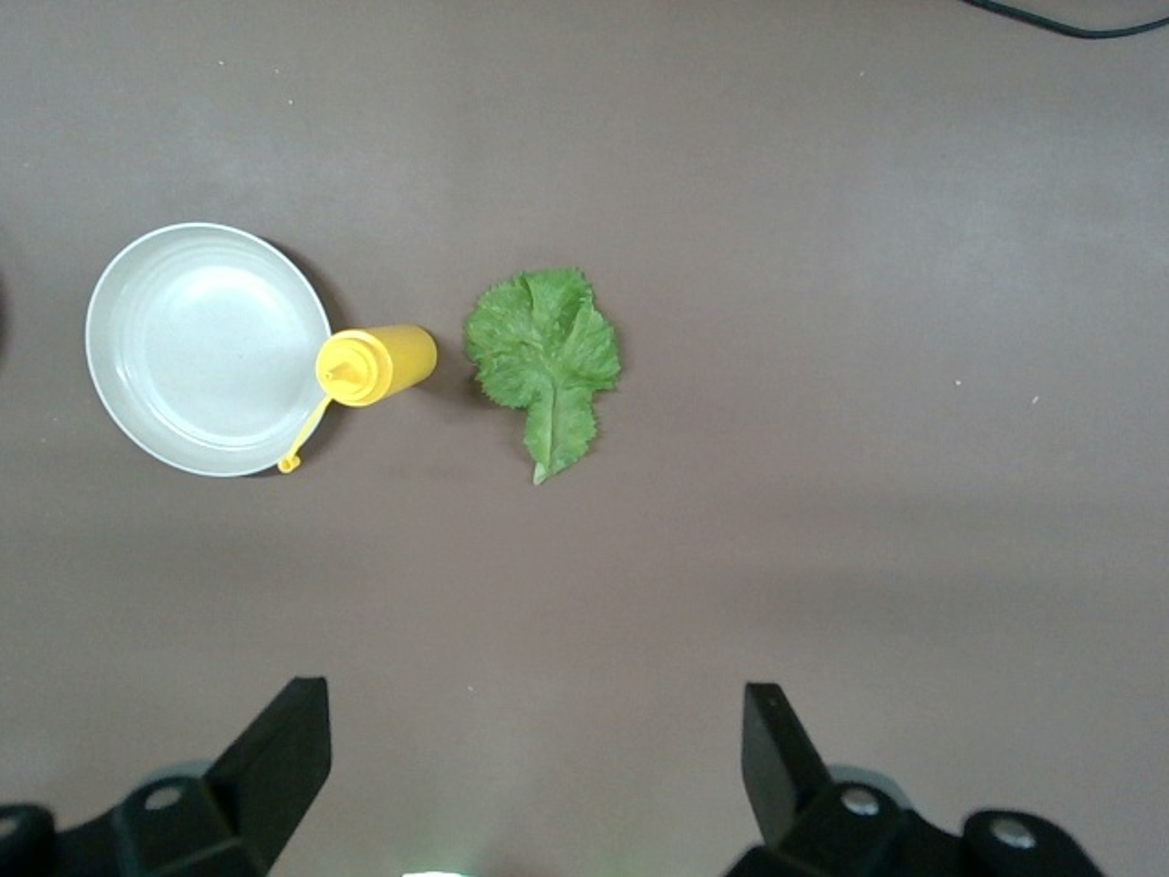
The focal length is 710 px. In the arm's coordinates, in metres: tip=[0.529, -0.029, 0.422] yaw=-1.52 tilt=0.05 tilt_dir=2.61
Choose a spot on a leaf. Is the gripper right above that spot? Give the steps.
Leaf: at (541, 346)
Where the gripper would land: (586, 433)
Offset right in the image ~ -0.034 m
Offset up in the image ~ 0.070 m
Image right, in the arm's axes = (cos(yaw), sin(yaw)) = (cos(-1.52), sin(-1.52)) = (0.051, -0.999)
Image up, in the arm's axes = (-sin(yaw), cos(yaw)) = (0.999, 0.051)
Move = offset right * image right + offset up * image up = -0.034 * (0.051, -0.999) + 0.070 * (0.999, 0.051) = (0.068, 0.038) m
Goal = tip + move = (0.529, -0.029) + (0.068, 0.038) = (0.597, 0.009) m
Distance to move = sqrt(0.068**2 + 0.038**2) = 0.078 m
Lined up (within 0.02 m)? 0.078 >= 0.02, so no
